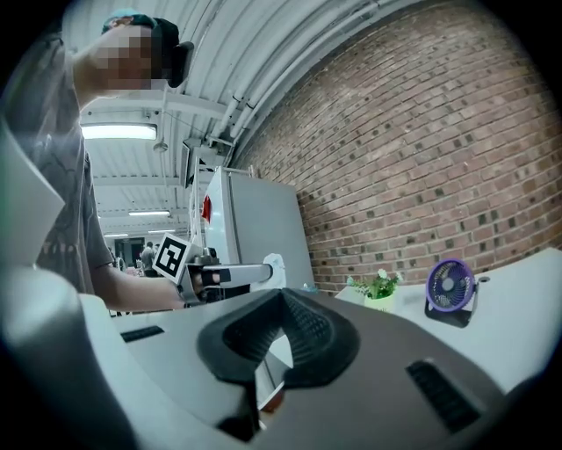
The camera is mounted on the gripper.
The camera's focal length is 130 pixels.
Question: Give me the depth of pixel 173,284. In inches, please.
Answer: About 6.6 inches.

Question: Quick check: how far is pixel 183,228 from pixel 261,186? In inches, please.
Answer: My estimate is 209.2 inches.

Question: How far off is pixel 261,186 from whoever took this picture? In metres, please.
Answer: Approximately 0.742 metres.

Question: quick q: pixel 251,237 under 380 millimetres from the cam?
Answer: Nope.

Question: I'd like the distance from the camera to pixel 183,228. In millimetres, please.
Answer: Pixel 183,228 sits about 4543 millimetres away.

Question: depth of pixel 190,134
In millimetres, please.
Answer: About 1544 millimetres from the camera.

